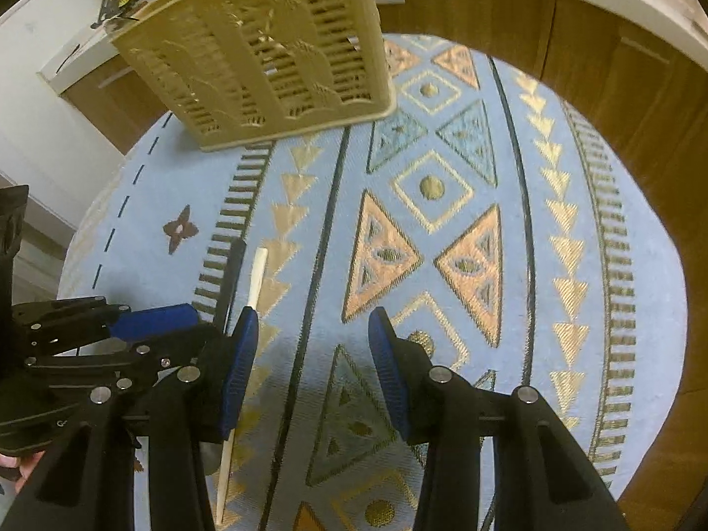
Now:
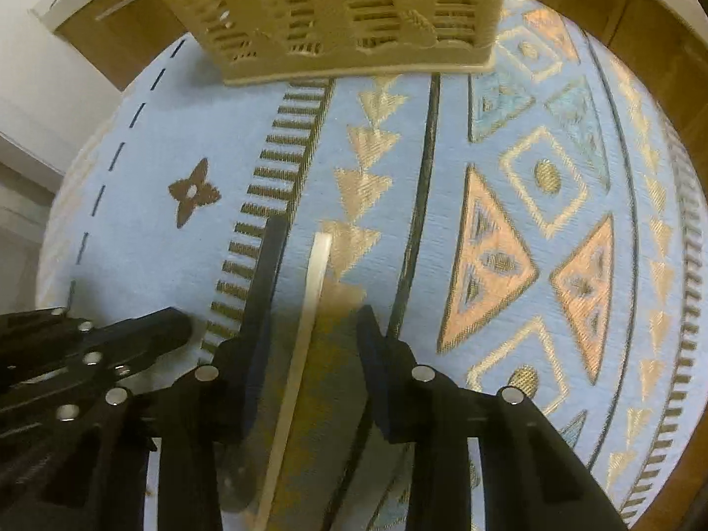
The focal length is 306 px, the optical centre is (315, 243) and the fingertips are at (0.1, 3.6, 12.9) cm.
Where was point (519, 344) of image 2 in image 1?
[410, 315]
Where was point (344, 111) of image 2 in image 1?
[280, 164]
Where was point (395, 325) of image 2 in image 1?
[311, 305]
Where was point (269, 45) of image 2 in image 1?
[227, 120]
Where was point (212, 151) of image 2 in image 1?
[193, 200]
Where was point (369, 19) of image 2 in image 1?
[292, 94]
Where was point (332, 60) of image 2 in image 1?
[272, 127]
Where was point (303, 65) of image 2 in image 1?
[253, 133]
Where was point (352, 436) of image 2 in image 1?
[285, 394]
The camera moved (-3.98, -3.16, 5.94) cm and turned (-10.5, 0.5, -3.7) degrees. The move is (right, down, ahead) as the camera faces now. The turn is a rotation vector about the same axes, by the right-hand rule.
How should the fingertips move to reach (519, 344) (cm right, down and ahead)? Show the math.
In image 1: (410, 315)
Lens distortion: too large to triangulate
Depth by eye ≈ 10.6 cm
Right of the camera ≈ 8.9 cm
Down from the camera ≈ 4.4 cm
Offset = (right, down, depth) - fingertips = (8.9, 4.4, 10.6) - (0.1, 3.6, 12.9) = (8.8, 0.8, -2.3) cm
Between the fingers? no
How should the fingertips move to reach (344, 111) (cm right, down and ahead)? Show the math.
In image 1: (280, 164)
Lens distortion: small
Corrected for the turn = (280, 164) rotated by (10.5, -0.5, 3.7) degrees = (282, 98)
Disparity in x = 282 - 344 = -62 px
Pixels from centre = 282 - 315 = -33 px
Depth = (focal length * move right - pixels from centre * move ahead) / disparity = (306 * (-3.98) - (-33) * 5.94) / (-62) = (-1217.88 - (-196.02)) / (-62) = -1021.86 / (-62) = 16.5 cm
Right of the camera ≈ 1.7 cm
Down from the camera ≈ -7.6 cm
Offset = (right, down, depth) - fingertips = (1.7, -7.6, 16.5) - (0.1, 3.6, 12.9) = (1.6, -11.2, 3.6) cm
Between the fingers? no
